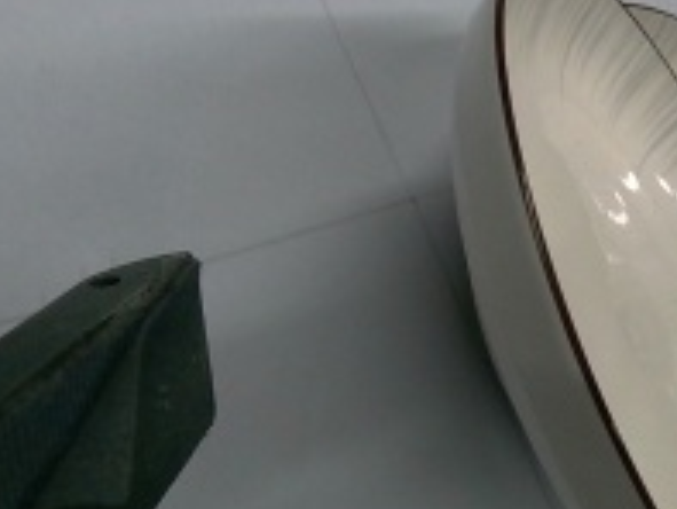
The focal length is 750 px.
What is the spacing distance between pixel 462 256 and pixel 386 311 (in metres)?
0.033

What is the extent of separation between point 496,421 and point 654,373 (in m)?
0.060

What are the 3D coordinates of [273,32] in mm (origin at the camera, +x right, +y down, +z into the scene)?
(-17, -62, 216)

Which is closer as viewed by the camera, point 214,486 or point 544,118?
point 214,486

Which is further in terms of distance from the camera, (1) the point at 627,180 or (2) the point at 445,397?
(1) the point at 627,180

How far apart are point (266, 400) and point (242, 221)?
0.147 feet

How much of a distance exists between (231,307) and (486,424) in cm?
7.9

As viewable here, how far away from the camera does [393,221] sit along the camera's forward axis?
0.216m

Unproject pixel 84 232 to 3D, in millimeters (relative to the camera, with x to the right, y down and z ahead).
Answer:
(-54, -5, 178)

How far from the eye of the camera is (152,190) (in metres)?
0.187

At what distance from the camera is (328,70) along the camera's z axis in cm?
22.0

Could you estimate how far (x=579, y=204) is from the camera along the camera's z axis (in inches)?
9.09

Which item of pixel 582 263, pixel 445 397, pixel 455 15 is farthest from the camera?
pixel 455 15

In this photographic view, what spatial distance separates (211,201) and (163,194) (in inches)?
0.45

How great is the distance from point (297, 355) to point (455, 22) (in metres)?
0.129

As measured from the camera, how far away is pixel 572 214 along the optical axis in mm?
229

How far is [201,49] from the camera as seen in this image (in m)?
0.204

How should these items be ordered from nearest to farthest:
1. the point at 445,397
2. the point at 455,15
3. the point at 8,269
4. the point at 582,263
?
the point at 8,269 → the point at 445,397 → the point at 582,263 → the point at 455,15

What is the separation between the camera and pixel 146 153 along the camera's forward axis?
7.45 inches

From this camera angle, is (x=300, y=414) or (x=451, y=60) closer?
(x=300, y=414)

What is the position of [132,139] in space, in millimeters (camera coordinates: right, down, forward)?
(-47, -27, 189)

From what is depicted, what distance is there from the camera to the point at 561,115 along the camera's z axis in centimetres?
22.3

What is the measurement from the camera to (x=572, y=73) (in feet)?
0.718
